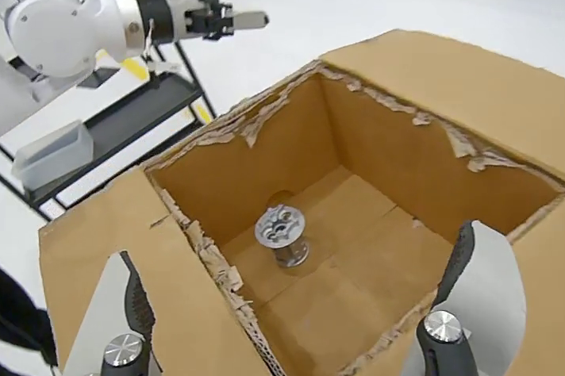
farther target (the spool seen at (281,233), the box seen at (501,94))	The spool.
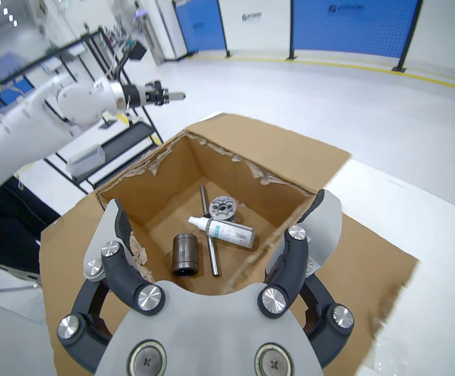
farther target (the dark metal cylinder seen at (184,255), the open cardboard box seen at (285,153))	The dark metal cylinder.
